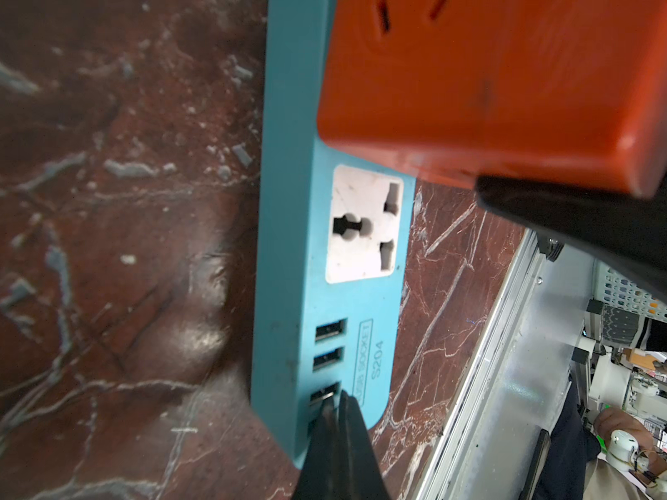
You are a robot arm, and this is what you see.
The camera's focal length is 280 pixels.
Estimate the camera's range to the spot at pixel (460, 367).
(A) 25 centimeters
(B) 44 centimeters
Answer: A
How far apart are the spot at pixel (187, 62) and the spot at pixel (192, 297) in real space, point to point?
(A) 7 centimeters
(B) 11 centimeters
Answer: A
How far off is the spot at pixel (369, 148) from whoever took this picture?
(A) 6 centimeters
(B) 10 centimeters
(C) 15 centimeters
(D) 24 centimeters
Answer: A
